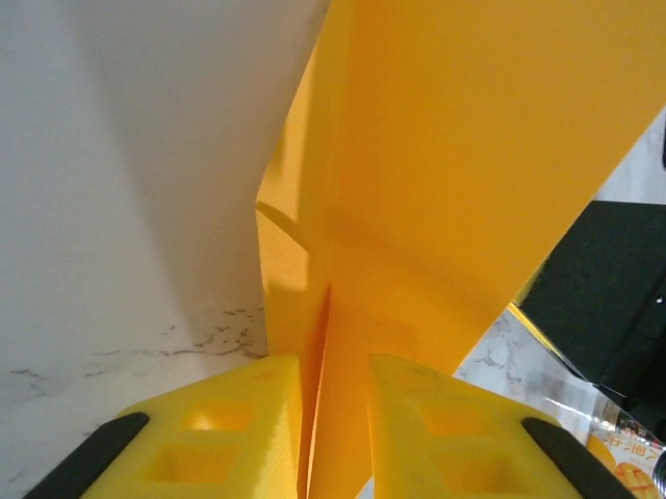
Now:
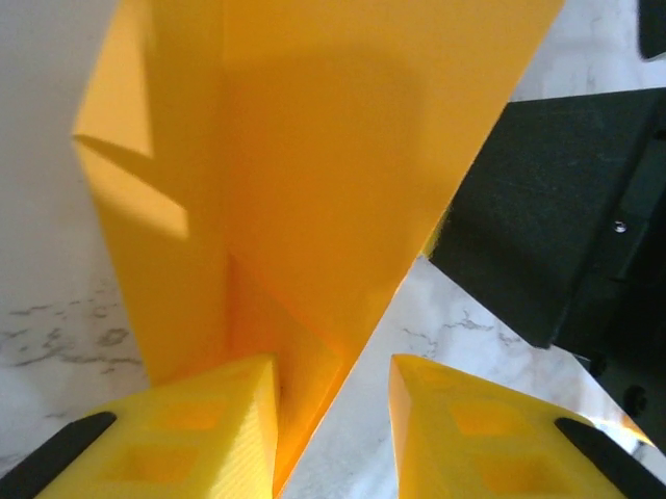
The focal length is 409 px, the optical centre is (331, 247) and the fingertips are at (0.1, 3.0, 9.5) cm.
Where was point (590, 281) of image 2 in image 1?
[633, 338]
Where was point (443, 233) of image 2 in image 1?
[533, 288]
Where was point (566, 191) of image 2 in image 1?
[628, 269]
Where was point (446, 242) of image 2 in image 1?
[534, 296]
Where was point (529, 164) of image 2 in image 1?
[604, 246]
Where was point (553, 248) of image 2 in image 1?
[612, 311]
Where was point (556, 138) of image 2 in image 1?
[627, 231]
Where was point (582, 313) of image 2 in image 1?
[626, 359]
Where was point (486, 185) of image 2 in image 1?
[571, 257]
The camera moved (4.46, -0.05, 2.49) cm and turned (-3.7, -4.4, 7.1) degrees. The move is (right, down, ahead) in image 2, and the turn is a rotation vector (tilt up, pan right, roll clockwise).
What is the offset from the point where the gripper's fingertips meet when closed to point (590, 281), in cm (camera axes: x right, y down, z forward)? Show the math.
Match in image 1: (633, 338)
Lens distortion: small
Without the rotation = (633, 338) rotated by (3.7, 4.4, -7.1) degrees = (689, 274)
Parallax in x = 689 − 590 = 99 px
Pixels from centre = 689 − 331 = 358 px
Depth = (focal length × move right − pixels from centre × move ahead) / parallax = (409 × 4.46 − 358 × 2.49) / 99 = (1824.14 − 891.42) / 99 = 932.72 / 99 = 9.4 cm
Right of the camera = (x − centre x) × depth / focal length = (590 − 331) × 9.4 / 409 = 6.0 cm
Down from the camera = (y − centre y) × depth / focal length = (281 − 247) × 9.4 / 409 = 0.8 cm
Offset = (right, down, depth) − fingertips = (6.0, 0.8, 9.4) − (0.1, 3.0, 9.5) = (5.9, -2.2, -0.1) cm
Is that point where the fingertips would close? no
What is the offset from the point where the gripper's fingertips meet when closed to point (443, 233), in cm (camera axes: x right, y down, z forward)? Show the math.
Match in image 1: (533, 288)
Lens distortion: small
Without the rotation = (533, 288) rotated by (3.7, 4.4, -7.1) degrees = (575, 234)
Parallax in x = 575 − 443 = 132 px
Pixels from centre = 575 − 331 = 244 px
Depth = (focal length × move right − pixels from centre × move ahead) / parallax = (409 × 4.46 − 244 × 2.49) / 132 = (1824.14 − 607.56) / 132 = 1216.58 / 132 = 9.2 cm
Right of the camera = (x − centre x) × depth / focal length = (443 − 331) × 9.2 / 409 = 2.5 cm
Down from the camera = (y − centre y) × depth / focal length = (233 − 247) × 9.2 / 409 = -0.3 cm
Offset = (right, down, depth) − fingertips = (2.5, -0.3, 9.2) − (0.1, 3.0, 9.5) = (2.4, -3.3, -0.3) cm
Is that point where the fingertips would close? no
